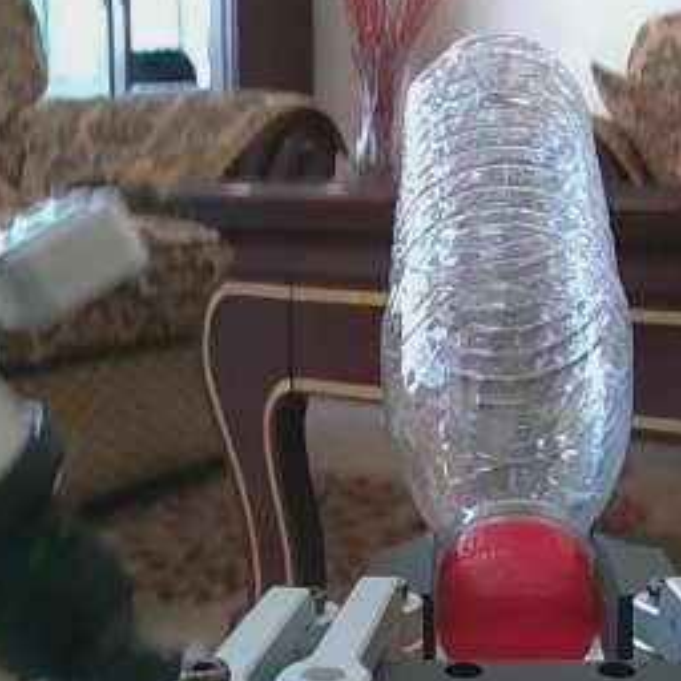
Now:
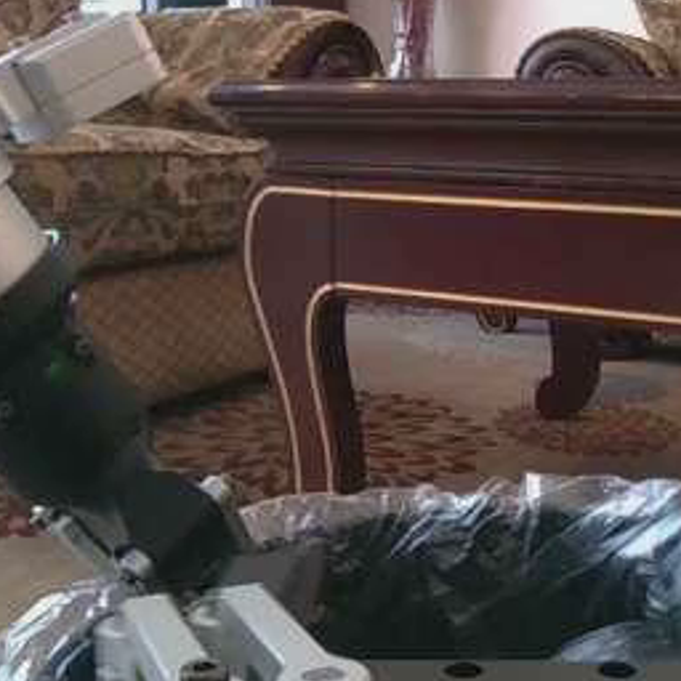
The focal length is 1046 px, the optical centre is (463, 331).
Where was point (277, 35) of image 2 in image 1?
[241, 122]
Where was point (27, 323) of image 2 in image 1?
moved
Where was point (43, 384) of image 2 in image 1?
moved
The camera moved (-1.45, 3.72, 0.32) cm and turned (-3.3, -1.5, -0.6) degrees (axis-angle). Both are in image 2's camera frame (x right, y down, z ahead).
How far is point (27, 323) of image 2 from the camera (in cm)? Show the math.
In image 1: it moved, so can't triangulate
Depth: about 29.2 cm
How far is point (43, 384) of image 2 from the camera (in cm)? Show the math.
In image 1: it moved, so can't triangulate
Depth: about 29.9 cm
